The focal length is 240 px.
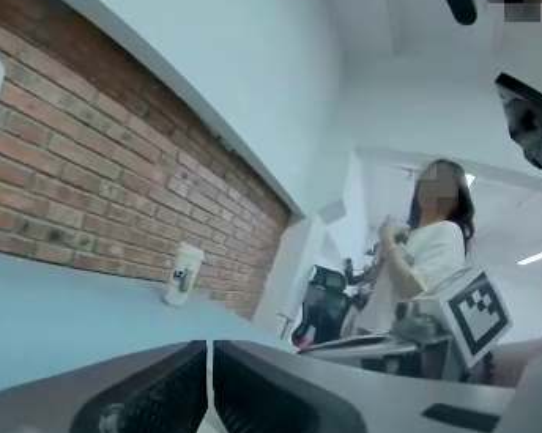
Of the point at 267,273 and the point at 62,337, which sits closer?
the point at 62,337

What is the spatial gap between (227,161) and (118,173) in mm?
563

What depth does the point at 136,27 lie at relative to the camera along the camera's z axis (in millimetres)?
460

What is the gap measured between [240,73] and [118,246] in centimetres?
81.0

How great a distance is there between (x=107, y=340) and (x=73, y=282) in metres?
0.269

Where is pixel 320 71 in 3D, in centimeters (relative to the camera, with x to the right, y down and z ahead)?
(40.3, -105.1, 165.0)

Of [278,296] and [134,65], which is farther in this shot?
[278,296]

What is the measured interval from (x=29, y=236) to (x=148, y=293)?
39.9cm

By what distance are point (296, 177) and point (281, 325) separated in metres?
1.040

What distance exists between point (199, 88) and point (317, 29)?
1.358 meters

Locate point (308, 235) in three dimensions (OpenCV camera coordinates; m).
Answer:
(0.280, 0.141, 1.831)

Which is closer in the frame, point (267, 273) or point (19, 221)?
point (19, 221)

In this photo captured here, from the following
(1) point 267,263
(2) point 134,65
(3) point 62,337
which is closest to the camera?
(3) point 62,337

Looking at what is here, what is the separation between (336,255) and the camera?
2.936 m

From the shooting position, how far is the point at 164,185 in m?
0.808

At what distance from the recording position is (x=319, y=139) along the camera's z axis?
5.921ft

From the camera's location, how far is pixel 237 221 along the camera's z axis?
1.285 meters

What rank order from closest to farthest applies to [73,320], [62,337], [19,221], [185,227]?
[62,337] → [73,320] → [19,221] → [185,227]

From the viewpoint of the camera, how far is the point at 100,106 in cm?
53.6

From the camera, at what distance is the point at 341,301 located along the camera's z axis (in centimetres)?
197.5

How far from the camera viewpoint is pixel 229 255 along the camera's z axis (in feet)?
4.198

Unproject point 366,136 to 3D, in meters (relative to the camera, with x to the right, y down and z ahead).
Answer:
(0.797, -0.649, 1.945)

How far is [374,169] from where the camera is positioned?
3.451m
